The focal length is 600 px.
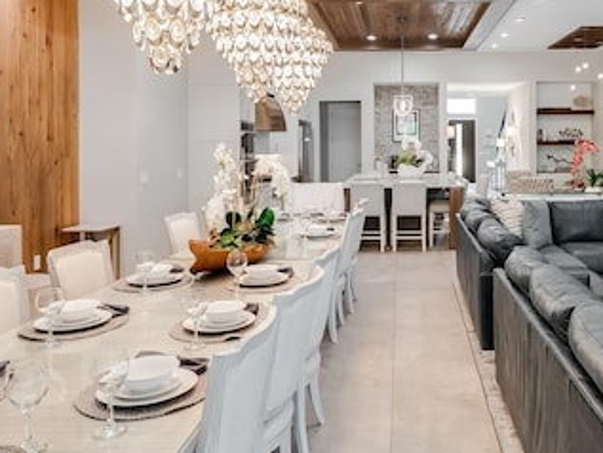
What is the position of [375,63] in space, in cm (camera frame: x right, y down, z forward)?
(130, -284, 1018)

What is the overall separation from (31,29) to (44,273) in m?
2.04

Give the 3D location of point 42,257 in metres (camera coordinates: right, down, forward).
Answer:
(-2.10, 0.22, 5.56)

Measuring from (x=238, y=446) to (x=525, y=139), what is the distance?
32.0 ft

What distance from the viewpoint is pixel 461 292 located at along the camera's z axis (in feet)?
17.3

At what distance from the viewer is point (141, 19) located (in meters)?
2.40

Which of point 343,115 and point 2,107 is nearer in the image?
point 2,107

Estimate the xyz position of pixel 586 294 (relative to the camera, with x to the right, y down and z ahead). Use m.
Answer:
(1.07, 0.25, 2.16)

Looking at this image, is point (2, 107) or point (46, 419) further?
point (2, 107)

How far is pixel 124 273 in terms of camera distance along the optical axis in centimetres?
617

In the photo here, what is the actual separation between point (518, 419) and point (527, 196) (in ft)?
11.7

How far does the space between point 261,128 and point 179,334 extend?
677cm

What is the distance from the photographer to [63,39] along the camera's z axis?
571 cm

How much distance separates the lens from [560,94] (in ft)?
33.9

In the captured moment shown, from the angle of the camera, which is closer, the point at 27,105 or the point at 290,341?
the point at 290,341

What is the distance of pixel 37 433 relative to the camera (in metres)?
1.63

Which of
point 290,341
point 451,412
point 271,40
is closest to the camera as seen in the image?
point 290,341

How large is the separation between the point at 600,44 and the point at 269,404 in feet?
30.9

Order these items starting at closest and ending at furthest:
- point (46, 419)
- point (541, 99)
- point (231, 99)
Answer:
point (46, 419), point (231, 99), point (541, 99)

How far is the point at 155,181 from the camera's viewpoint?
6.58m

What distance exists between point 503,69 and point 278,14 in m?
7.33

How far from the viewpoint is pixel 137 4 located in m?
2.34

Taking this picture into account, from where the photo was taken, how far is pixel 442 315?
482cm
